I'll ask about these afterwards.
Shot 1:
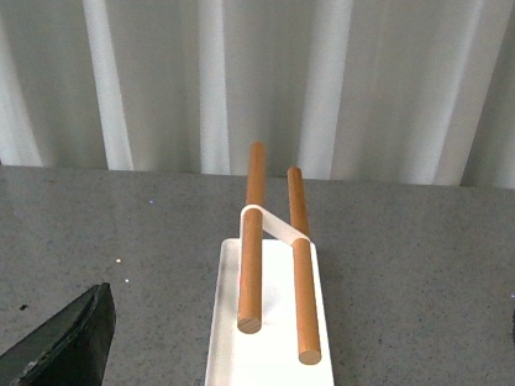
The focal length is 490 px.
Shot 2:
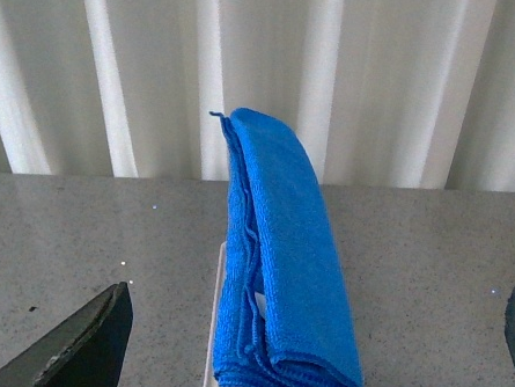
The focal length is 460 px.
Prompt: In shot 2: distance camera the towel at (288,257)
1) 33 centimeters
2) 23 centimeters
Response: 1)

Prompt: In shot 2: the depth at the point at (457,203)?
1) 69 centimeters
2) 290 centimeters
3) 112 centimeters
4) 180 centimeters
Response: 1)

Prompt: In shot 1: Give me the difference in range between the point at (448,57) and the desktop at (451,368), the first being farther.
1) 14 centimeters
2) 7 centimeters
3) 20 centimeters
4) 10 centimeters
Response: 3)

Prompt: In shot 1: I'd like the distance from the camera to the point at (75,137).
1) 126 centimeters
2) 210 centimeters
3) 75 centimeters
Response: 3)

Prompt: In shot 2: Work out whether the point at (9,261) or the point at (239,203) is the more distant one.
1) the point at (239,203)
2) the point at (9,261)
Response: 2)

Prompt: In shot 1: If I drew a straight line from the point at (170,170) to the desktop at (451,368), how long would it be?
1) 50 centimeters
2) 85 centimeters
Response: 1)

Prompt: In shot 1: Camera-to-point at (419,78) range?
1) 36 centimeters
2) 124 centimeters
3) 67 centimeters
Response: 3)

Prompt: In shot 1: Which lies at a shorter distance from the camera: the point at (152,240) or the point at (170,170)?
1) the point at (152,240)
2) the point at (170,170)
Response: 1)

